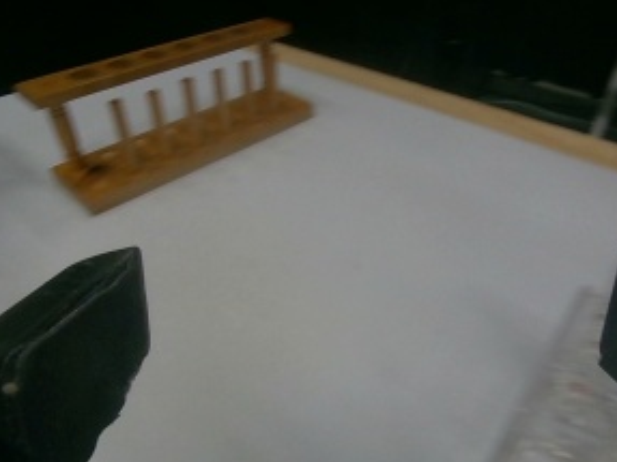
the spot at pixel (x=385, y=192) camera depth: 14.9 inches
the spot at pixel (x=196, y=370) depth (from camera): 9.8 inches
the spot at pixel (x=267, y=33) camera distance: 17.2 inches
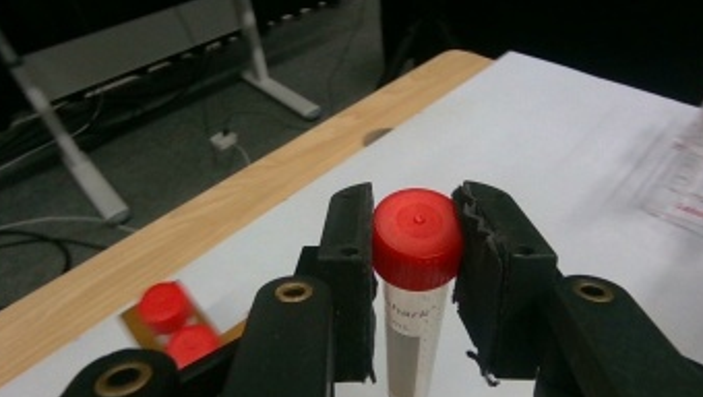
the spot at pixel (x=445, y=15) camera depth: 60.0 inches
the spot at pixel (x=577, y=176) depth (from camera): 16.5 inches
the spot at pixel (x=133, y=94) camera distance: 75.6 inches
